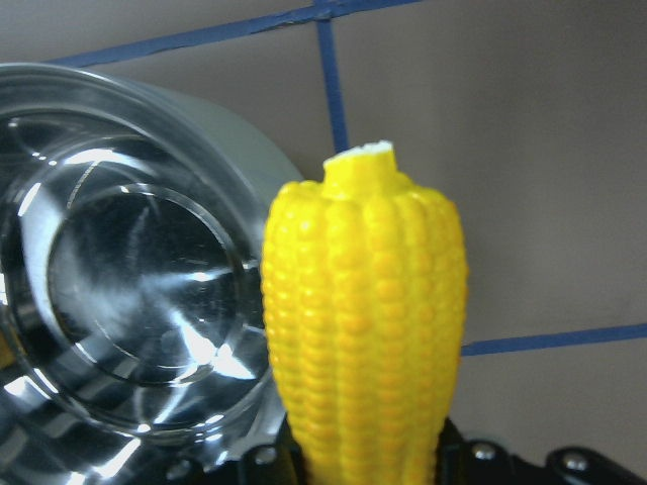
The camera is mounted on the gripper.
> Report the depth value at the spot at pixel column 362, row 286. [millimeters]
around 106 mm
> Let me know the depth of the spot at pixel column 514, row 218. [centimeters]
around 31 cm
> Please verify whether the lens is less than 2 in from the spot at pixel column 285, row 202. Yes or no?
no
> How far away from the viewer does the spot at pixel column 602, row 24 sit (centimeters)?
around 29 cm
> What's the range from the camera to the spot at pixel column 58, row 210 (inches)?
around 12 in
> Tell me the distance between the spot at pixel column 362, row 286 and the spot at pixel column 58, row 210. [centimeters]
around 26 cm
